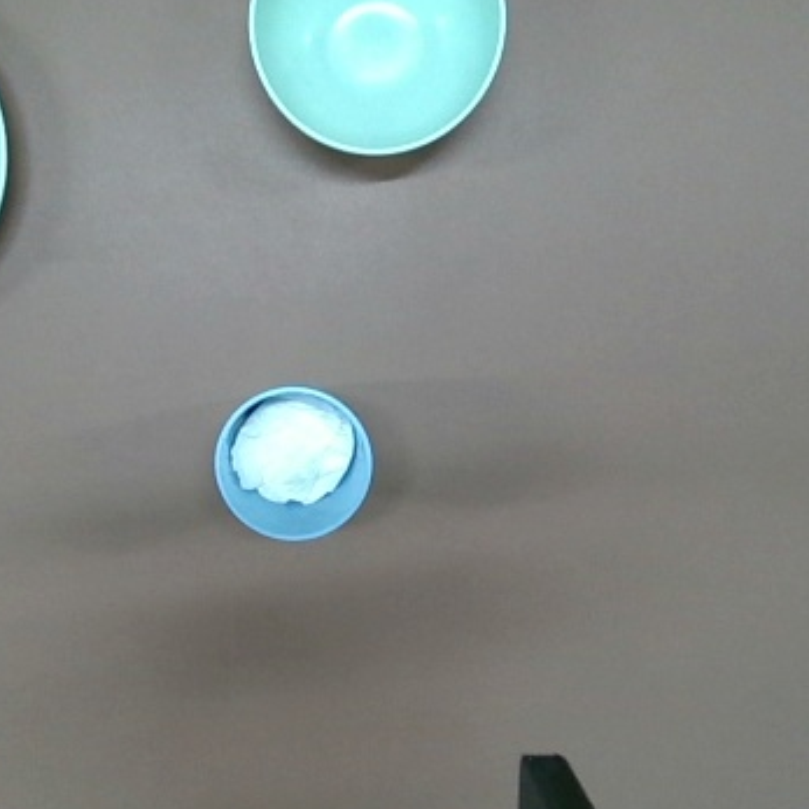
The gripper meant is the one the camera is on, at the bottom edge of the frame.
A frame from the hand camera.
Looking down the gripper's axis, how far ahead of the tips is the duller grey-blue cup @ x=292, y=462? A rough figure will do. Around 0.37 m forward.
